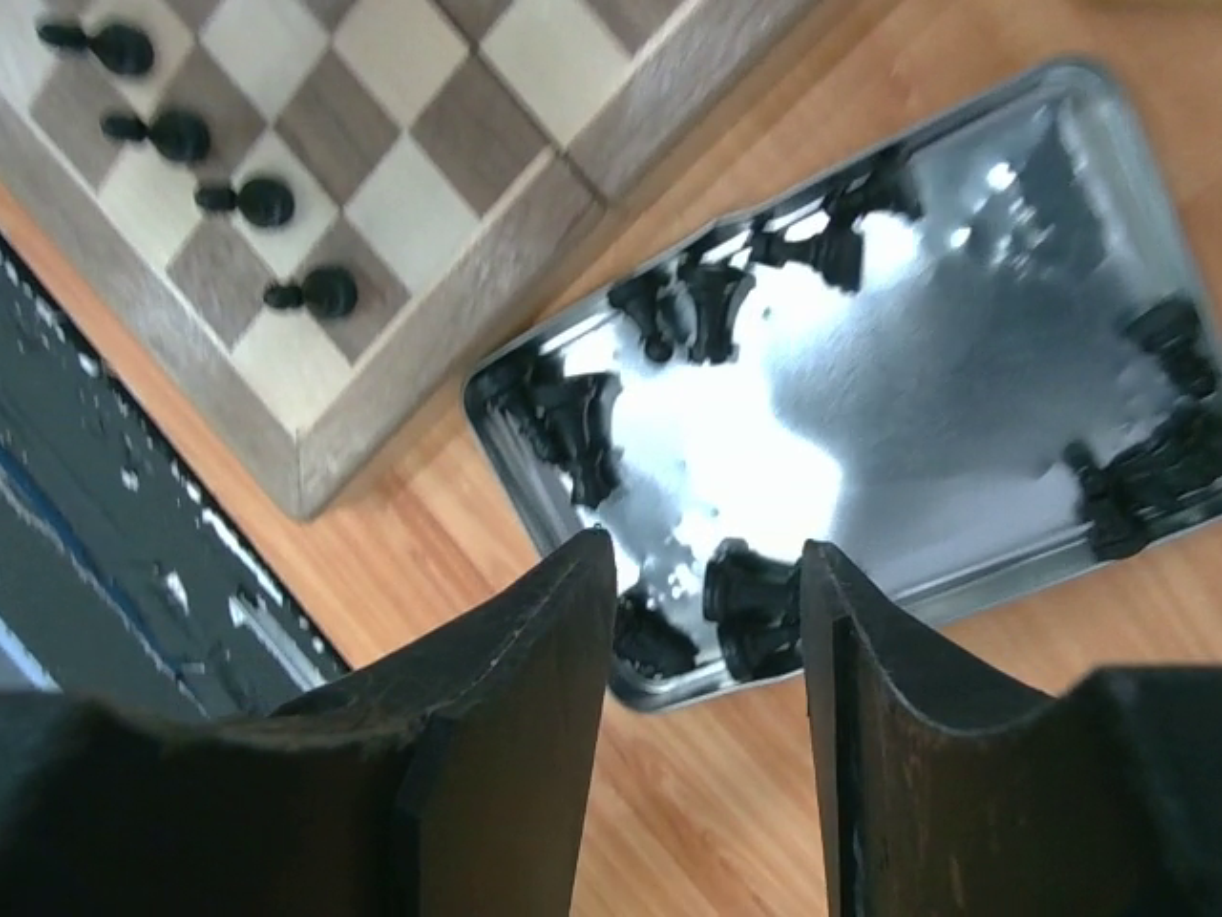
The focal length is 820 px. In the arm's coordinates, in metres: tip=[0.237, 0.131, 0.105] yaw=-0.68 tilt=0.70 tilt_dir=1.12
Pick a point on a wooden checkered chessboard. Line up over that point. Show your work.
Wooden checkered chessboard: at (415, 106)
Spot straight below the gripper: (780, 454)
Gap right in the picture ≈ -0.092 m
Gap up in the picture ≈ 0.094 m
Picture right, in the arm's axes = (cos(yaw), sin(yaw)) = (cos(-0.68), sin(-0.68)) = (0.778, -0.629)
Picture up, in the arm's axes = (-sin(yaw), cos(yaw)) = (0.629, 0.778)
Move = gap right × picture right + gap up × picture up = -0.092 × (0.778, -0.629) + 0.094 × (0.629, 0.778) = (-0.012, 0.131) m
Goal = tip + move = (0.237, 0.131) + (-0.012, 0.131) = (0.225, 0.262) m
Length of the move = √((-0.012)² + 0.131²) = 0.132 m
Lined up before moving (within 0.02 m)? 0.132 ≥ 0.02, so no
